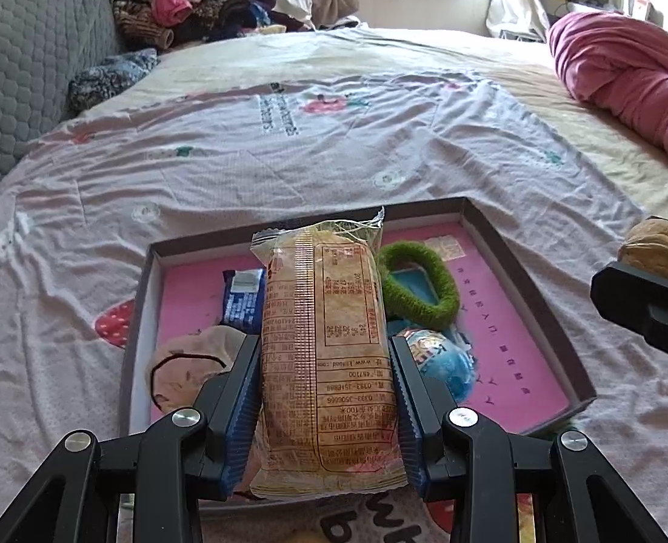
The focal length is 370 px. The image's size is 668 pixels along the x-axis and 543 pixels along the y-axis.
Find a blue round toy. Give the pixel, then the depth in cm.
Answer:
(433, 358), 19.8 cm

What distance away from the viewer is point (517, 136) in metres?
0.494

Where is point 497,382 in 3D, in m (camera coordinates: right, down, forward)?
(0.115, 0.080, 0.240)

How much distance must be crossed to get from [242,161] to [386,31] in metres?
1.111

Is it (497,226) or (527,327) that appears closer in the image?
(527,327)

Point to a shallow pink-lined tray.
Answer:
[517,257]

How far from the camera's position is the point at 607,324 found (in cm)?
26.2

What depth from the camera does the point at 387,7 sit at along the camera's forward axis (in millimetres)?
2122

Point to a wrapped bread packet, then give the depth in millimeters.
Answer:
[325,348], 105 millimeters

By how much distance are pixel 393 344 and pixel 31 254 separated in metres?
0.443

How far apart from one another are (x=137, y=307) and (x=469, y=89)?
2.283 ft

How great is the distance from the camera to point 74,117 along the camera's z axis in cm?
83.0

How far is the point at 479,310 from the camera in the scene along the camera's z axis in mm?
285

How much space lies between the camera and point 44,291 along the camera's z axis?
0.303 meters

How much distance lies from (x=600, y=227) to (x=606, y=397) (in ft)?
0.702

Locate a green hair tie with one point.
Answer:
(419, 282)

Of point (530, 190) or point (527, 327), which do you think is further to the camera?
point (530, 190)

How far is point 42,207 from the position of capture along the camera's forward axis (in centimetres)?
40.4

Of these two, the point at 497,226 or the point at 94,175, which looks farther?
the point at 94,175

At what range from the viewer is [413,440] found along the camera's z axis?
80 millimetres

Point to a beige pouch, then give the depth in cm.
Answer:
(186, 367), 19.7 cm

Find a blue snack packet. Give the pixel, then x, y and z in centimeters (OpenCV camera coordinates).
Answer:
(240,296), at (-7.0, 1.9, 27.3)

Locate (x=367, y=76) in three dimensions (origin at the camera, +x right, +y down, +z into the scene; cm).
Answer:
(7.2, -40.9, 71.3)
